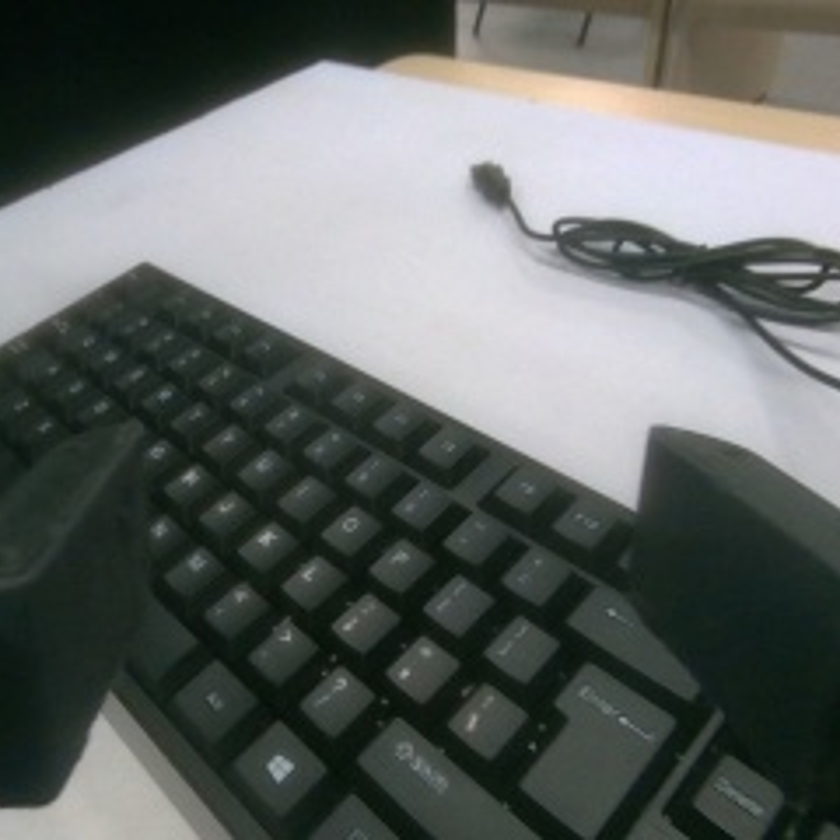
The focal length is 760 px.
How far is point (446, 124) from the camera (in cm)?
47.1
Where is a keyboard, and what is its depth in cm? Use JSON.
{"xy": [400, 677], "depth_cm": 17.7}
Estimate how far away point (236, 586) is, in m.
0.204
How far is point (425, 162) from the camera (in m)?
0.433
